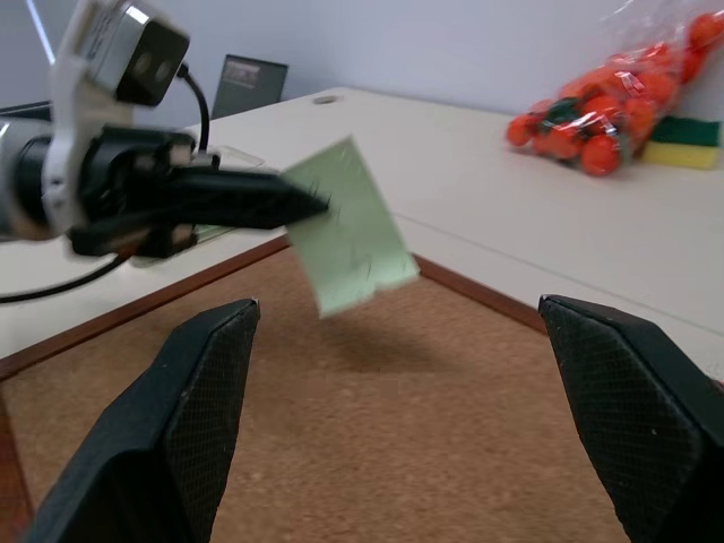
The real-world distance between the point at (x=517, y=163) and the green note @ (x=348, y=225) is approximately 14.2 in.
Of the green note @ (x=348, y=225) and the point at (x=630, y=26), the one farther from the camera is the point at (x=630, y=26).
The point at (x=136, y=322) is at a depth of 11.7 in.
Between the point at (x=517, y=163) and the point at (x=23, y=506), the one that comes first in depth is the point at (x=23, y=506).
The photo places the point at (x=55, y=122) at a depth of 7.7 in.
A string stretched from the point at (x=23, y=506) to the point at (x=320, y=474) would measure 5.2 in.
